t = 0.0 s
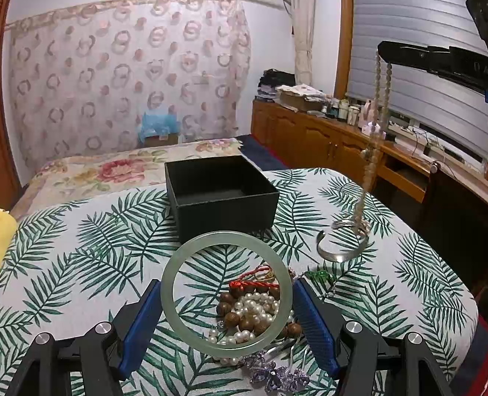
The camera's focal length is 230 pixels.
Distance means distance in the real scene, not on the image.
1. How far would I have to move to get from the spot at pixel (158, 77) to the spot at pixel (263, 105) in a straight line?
1.04 meters
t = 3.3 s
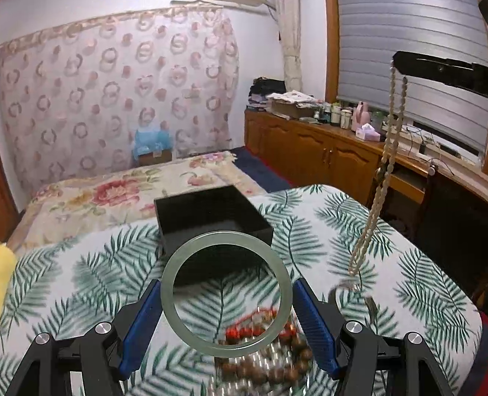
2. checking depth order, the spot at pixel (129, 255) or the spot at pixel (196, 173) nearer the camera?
the spot at pixel (129, 255)
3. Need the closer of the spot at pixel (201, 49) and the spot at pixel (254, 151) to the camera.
the spot at pixel (201, 49)
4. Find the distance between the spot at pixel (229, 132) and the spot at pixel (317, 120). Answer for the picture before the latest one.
0.98 meters
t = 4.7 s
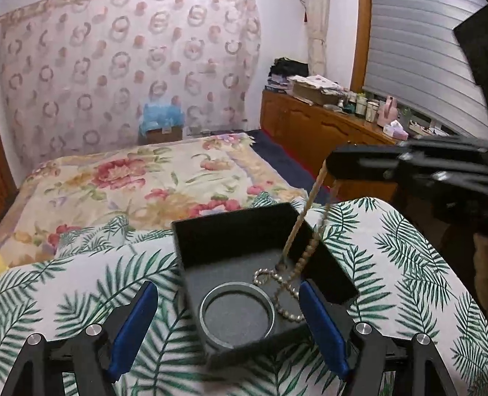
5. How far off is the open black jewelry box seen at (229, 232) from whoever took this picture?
0.23 meters
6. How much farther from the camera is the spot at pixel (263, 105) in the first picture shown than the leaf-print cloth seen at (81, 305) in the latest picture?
1.99 meters
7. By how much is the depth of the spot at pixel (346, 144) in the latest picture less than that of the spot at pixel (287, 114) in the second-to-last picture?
0.44 meters
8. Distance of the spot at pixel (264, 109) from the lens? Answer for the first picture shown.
2.15 meters
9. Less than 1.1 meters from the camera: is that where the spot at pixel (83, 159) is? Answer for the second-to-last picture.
no
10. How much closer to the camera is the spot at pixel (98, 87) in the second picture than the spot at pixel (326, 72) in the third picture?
0.31 meters
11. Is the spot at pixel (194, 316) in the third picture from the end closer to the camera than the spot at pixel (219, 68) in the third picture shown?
yes
